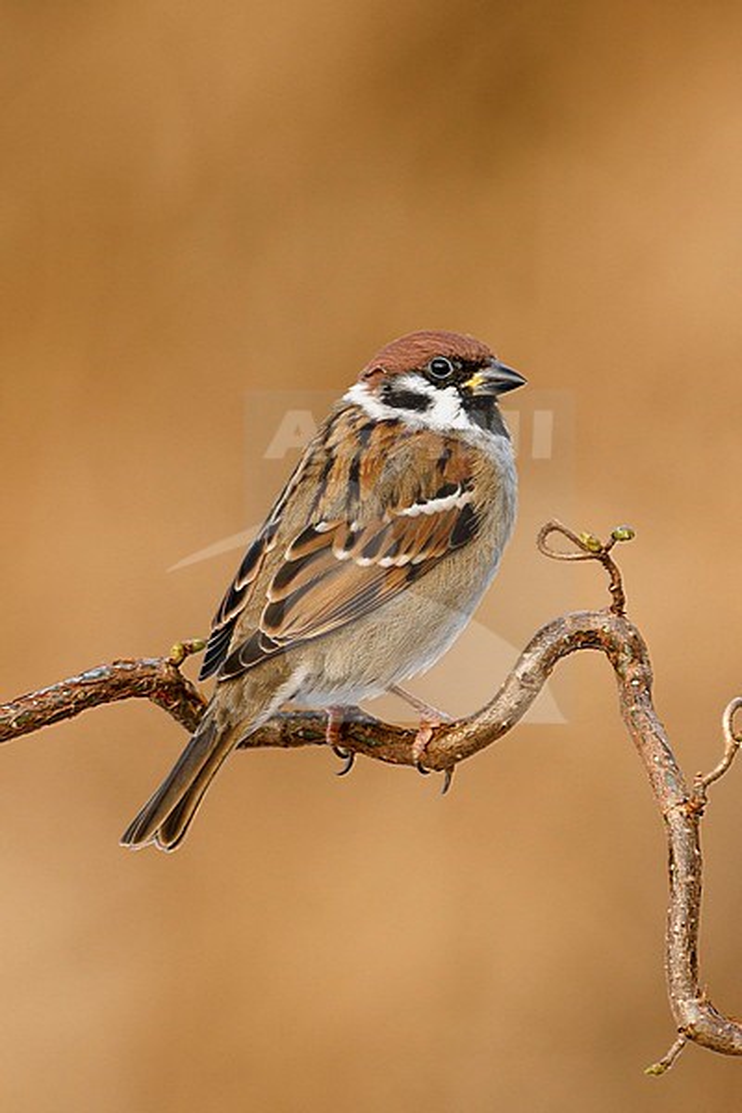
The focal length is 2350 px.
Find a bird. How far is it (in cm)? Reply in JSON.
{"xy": [358, 561], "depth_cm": 50.9}
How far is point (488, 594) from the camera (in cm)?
51.1
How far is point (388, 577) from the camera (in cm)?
51.6
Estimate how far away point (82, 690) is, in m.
0.415
